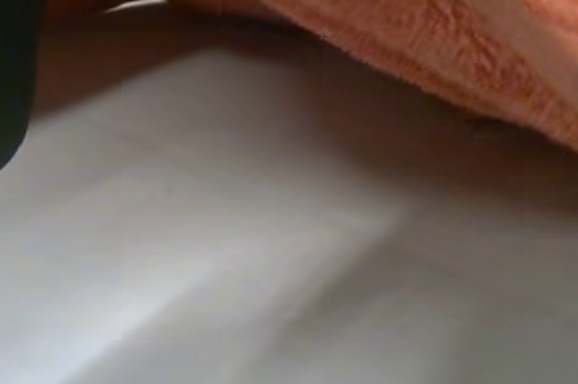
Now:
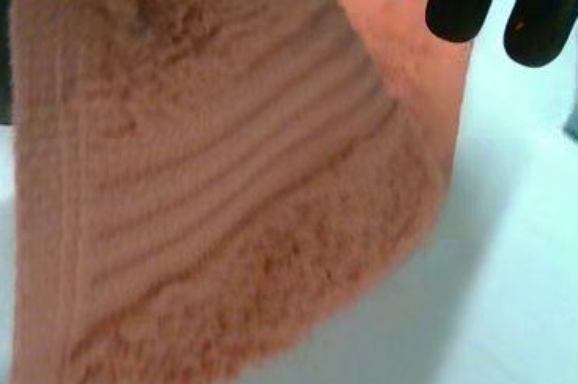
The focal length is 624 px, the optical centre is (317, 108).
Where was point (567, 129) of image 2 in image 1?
out of view
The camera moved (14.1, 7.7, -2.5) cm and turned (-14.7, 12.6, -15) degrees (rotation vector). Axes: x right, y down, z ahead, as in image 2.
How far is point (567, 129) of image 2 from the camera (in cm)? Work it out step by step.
Match in image 1: out of view, so can't triangulate
Estimated depth ≈ 24.2 cm
